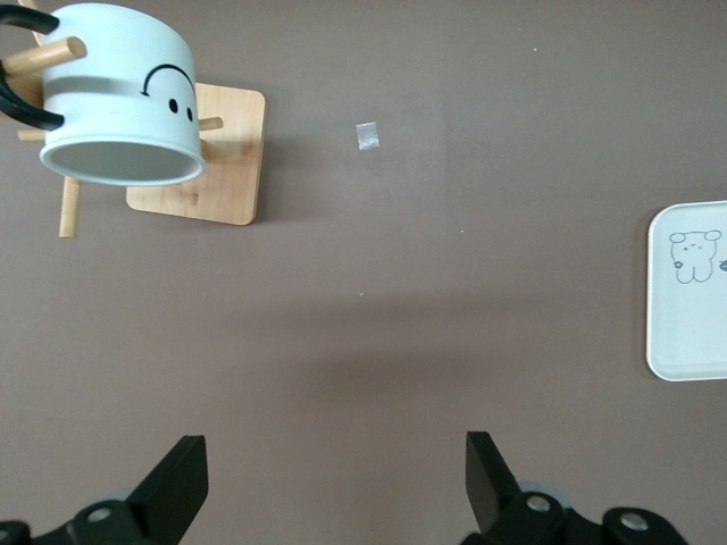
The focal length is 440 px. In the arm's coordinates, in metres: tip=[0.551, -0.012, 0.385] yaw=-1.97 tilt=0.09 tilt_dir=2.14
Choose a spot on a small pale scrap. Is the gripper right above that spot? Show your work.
Small pale scrap: at (367, 135)
Spot straight below the gripper: (375, 276)
Offset right in the image ~ -0.008 m
Offset up in the image ~ 0.170 m
Image right, in the arm's axes = (cos(yaw), sin(yaw)) = (cos(-1.97), sin(-1.97)) = (-0.389, -0.921)
Image up, in the arm's axes = (-sin(yaw), cos(yaw)) = (0.921, -0.389)
Move = offset right * image right + offset up * image up = -0.008 * (-0.389, -0.921) + 0.170 * (0.921, -0.389) = (0.160, -0.059) m
Goal = tip + move = (0.551, -0.012) + (0.160, -0.059) = (0.711, -0.071) m
Length of the move = sqrt(0.160**2 + (-0.059)**2) = 0.171 m
Lined up (within 0.02 m)? 0.171 >= 0.02, so no
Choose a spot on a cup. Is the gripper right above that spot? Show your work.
Cup: at (118, 98)
Spot straight below the gripper: (375, 276)
Offset right in the image ~ -0.138 m
Offset up in the image ~ 0.151 m
Image right, in the arm's axes = (cos(yaw), sin(yaw)) = (cos(-1.97), sin(-1.97)) = (-0.389, -0.921)
Image up, in the arm's axes = (-sin(yaw), cos(yaw)) = (0.921, -0.389)
Move = offset right * image right + offset up * image up = -0.138 * (-0.389, -0.921) + 0.151 * (0.921, -0.389) = (0.193, 0.068) m
Goal = tip + move = (0.551, -0.012) + (0.193, 0.068) = (0.744, 0.056) m
Length of the move = sqrt(0.193**2 + 0.068**2) = 0.205 m
Lined up (within 0.02 m)? 0.205 >= 0.02, so no
